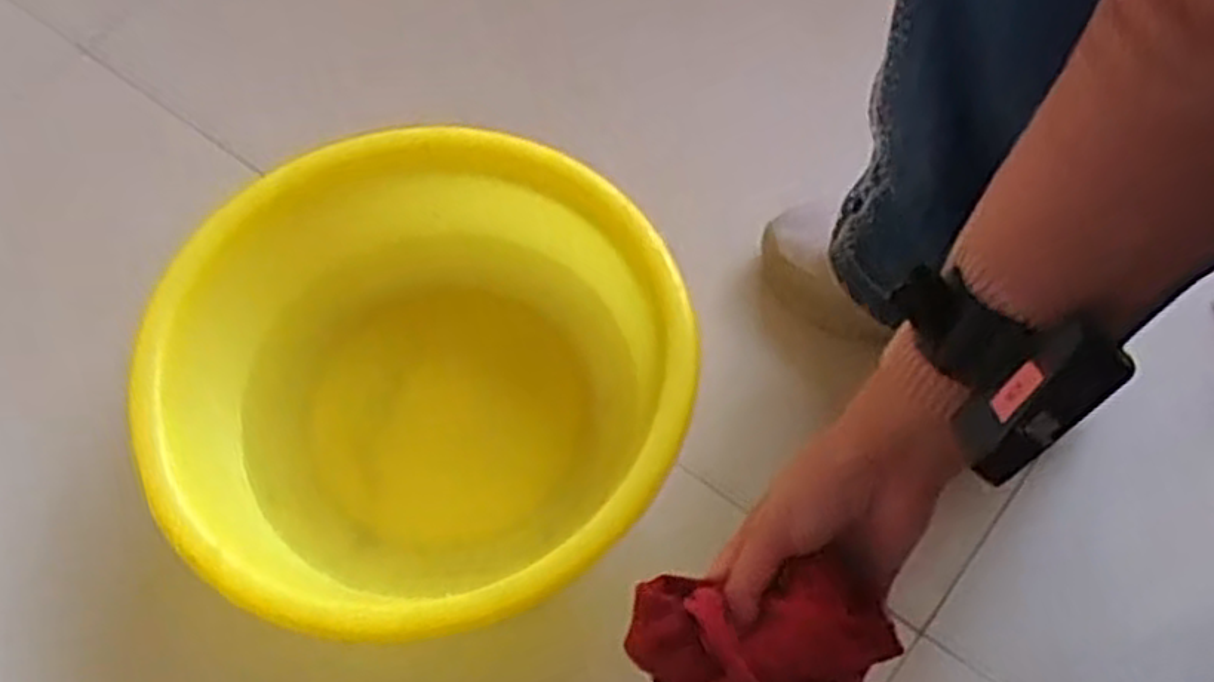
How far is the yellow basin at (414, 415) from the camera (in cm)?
68.4
